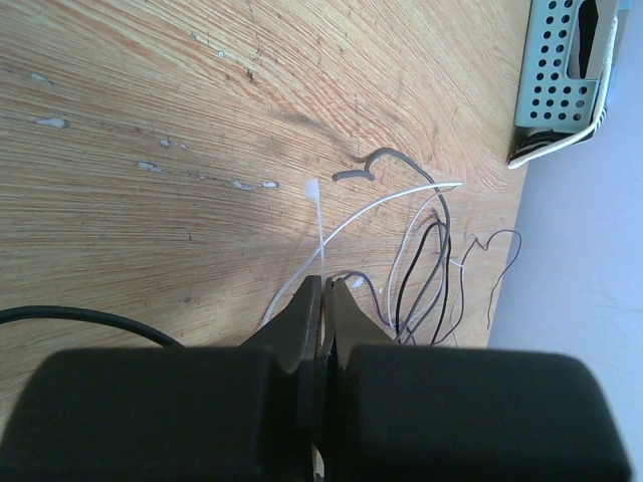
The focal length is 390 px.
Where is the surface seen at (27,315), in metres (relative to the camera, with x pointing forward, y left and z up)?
(0.098, 0.074, -0.019)

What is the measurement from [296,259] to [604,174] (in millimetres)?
676

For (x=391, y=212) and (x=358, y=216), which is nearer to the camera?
(x=358, y=216)

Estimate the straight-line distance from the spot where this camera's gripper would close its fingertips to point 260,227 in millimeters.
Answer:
32

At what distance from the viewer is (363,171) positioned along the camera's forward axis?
0.218m

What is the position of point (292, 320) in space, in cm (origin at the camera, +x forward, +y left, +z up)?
(9.7, 0.7, -2.0)

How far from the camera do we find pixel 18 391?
0.100 metres

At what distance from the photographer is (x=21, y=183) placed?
0.091 metres

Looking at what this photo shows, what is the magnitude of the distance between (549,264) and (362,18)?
2.151 feet

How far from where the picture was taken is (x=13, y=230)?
3.61 inches

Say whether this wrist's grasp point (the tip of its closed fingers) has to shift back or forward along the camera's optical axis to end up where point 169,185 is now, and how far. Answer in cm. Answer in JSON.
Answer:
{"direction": "back", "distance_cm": 2.7}

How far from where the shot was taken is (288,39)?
151 mm

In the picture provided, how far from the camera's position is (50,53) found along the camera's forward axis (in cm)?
9.0

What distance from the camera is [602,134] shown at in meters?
0.645

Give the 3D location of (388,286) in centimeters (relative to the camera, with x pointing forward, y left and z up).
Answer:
(28.1, -4.7, -3.2)

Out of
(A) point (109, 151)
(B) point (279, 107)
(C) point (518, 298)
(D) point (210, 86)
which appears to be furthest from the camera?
(C) point (518, 298)

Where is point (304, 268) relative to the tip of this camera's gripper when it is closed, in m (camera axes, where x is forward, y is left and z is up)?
(0.043, 0.002, 0.005)

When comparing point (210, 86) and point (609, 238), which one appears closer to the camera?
point (210, 86)

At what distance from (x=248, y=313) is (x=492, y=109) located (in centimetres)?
36.0

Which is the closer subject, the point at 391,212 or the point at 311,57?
the point at 311,57

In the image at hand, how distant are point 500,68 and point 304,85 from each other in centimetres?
32.1

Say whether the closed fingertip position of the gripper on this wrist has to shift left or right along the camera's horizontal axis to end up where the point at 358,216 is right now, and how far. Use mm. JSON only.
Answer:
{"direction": "right", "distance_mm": 27}

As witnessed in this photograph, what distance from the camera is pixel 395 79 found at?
0.226 metres

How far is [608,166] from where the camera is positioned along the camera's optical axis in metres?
0.642

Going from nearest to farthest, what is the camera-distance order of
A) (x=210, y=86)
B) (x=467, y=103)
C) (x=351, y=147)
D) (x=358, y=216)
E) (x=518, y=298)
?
(x=210, y=86), (x=351, y=147), (x=358, y=216), (x=467, y=103), (x=518, y=298)

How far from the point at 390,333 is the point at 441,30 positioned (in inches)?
8.64

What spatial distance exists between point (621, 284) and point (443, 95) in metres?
0.560
